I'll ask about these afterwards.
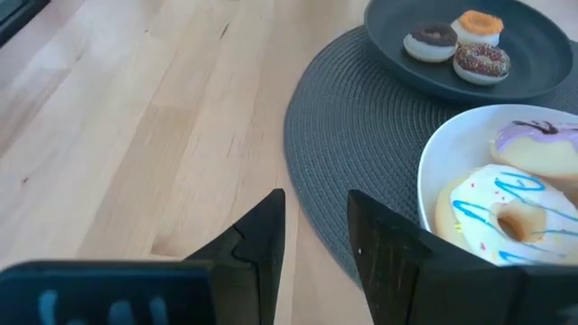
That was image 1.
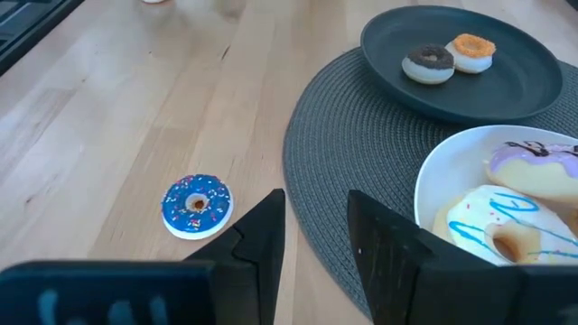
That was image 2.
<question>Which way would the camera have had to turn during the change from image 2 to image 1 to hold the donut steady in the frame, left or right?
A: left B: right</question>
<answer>B</answer>
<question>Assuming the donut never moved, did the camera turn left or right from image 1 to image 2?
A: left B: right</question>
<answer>B</answer>
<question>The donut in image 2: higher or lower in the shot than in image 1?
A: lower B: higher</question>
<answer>A</answer>
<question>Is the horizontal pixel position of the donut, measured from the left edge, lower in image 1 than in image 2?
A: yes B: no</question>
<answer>B</answer>
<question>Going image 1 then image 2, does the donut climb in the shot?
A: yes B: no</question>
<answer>B</answer>
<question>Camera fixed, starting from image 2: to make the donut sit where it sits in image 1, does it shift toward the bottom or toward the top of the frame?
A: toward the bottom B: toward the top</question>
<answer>B</answer>
